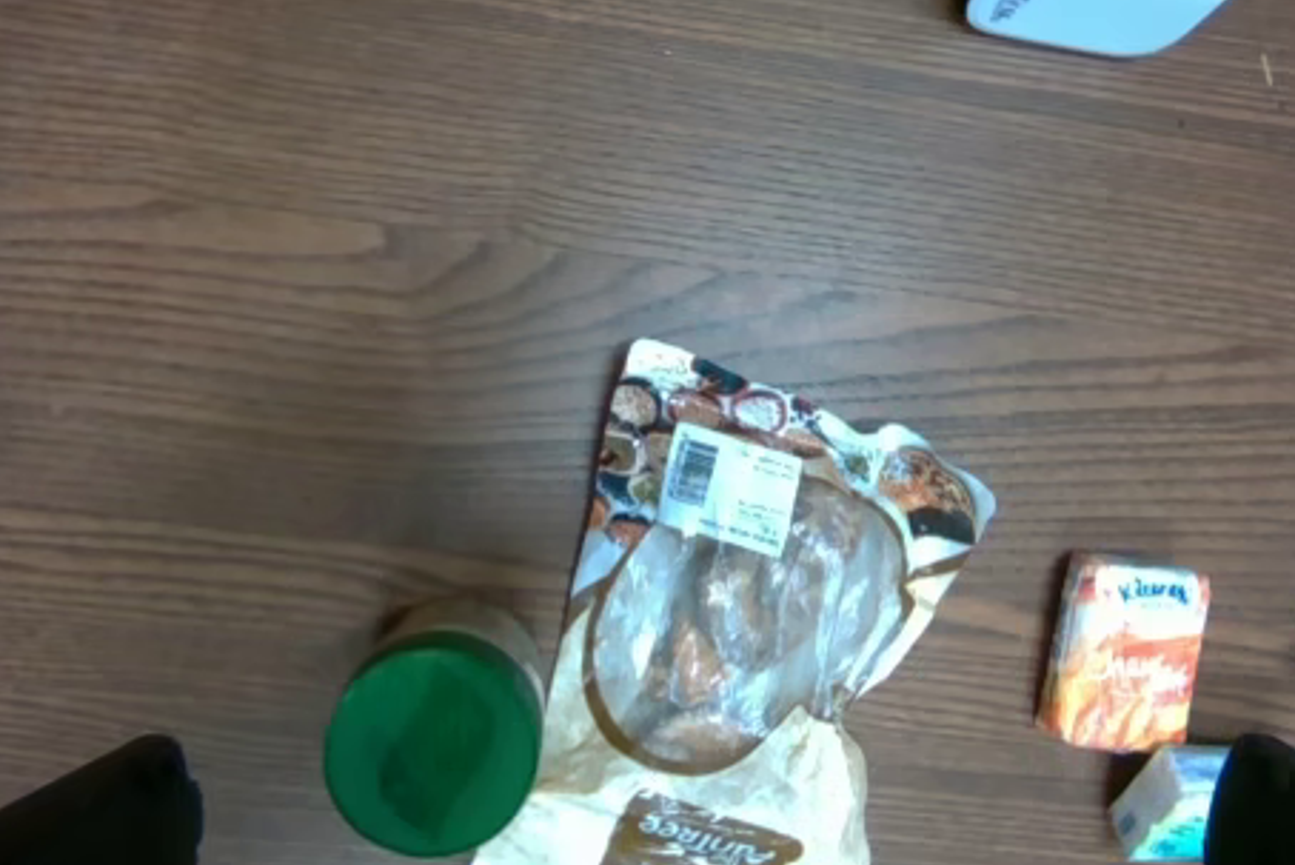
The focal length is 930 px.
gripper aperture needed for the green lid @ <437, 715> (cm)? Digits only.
6.2
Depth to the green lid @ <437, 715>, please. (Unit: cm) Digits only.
28.1
